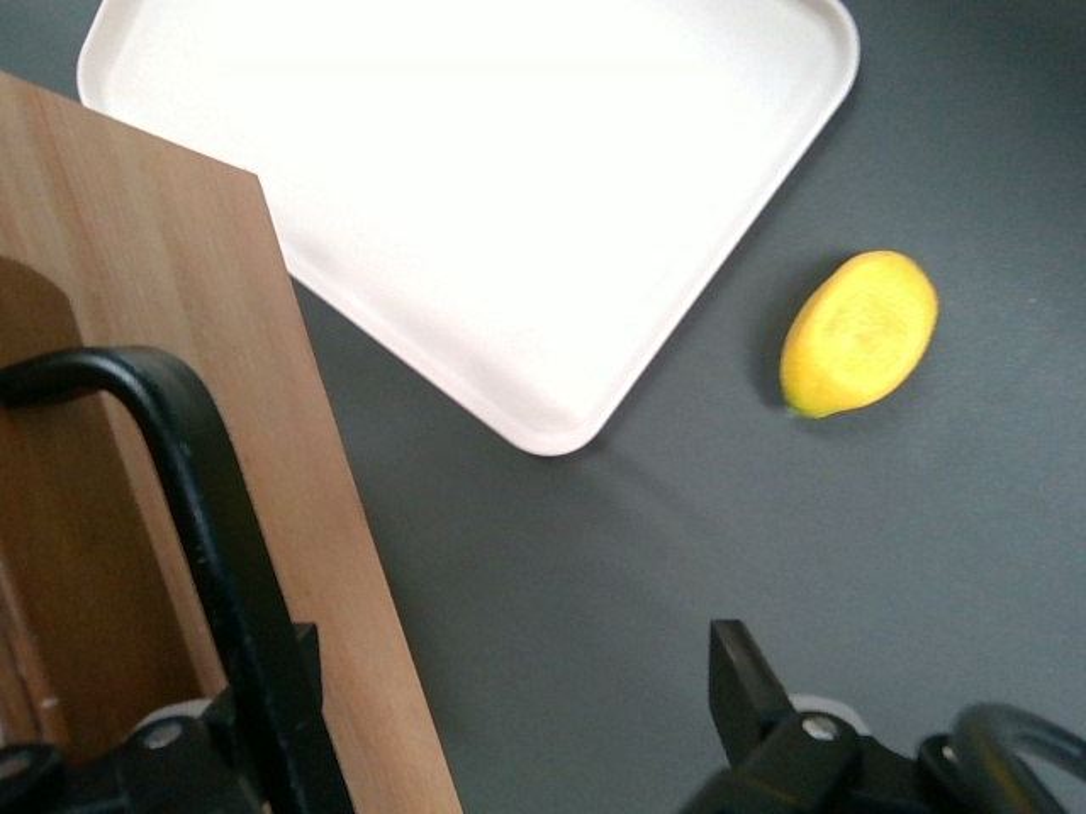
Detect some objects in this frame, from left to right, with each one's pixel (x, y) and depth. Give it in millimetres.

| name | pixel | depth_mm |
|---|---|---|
| white tray | [521, 202] | 350 |
| yellow lemon | [873, 321] | 290 |

